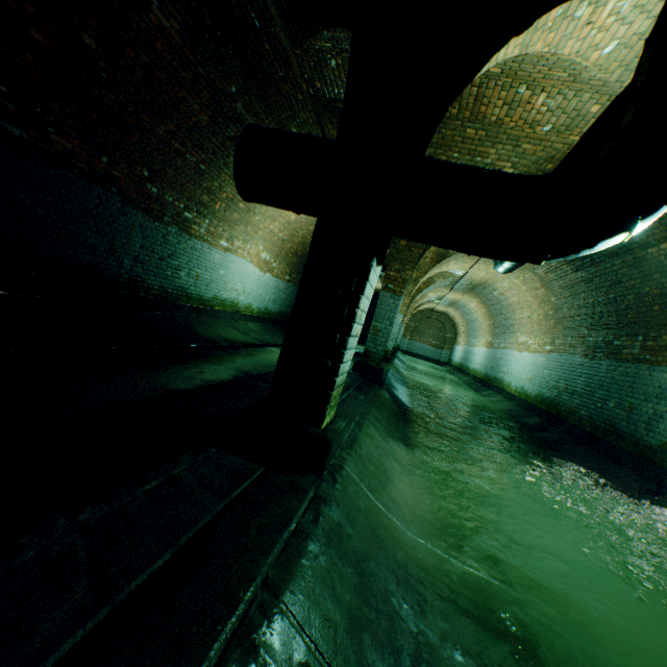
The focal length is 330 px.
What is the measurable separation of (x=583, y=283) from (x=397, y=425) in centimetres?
684

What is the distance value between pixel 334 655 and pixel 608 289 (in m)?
8.93

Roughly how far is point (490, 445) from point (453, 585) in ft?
16.4

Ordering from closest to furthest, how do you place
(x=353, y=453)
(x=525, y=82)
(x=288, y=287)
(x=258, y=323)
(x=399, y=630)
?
(x=399, y=630), (x=353, y=453), (x=525, y=82), (x=258, y=323), (x=288, y=287)

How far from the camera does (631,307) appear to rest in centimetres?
672

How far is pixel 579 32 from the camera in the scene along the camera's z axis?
2938mm

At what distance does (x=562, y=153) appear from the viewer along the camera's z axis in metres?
5.02

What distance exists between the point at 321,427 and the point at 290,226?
1034cm

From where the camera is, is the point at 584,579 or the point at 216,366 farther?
the point at 216,366

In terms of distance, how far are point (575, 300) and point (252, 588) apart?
10295 millimetres

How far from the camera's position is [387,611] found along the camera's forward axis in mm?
1483

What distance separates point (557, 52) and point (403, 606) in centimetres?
452

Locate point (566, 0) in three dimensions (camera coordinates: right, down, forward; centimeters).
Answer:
(177, -253, 253)

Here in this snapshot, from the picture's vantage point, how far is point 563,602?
2.34 metres

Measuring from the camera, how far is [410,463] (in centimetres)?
356

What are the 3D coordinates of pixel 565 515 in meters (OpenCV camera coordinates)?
(2.76, 2.17, 3.98)

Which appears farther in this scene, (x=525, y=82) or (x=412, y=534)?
(x=525, y=82)

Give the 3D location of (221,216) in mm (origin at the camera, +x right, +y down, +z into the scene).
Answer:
(-2834, -2966, 8438)

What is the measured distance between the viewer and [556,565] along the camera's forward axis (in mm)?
2799

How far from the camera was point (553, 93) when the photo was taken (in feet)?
13.4

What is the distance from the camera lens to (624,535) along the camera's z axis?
3.58 m

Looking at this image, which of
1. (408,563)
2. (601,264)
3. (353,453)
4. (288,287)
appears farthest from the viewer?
(288,287)

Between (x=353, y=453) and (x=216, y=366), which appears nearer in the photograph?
(x=353, y=453)
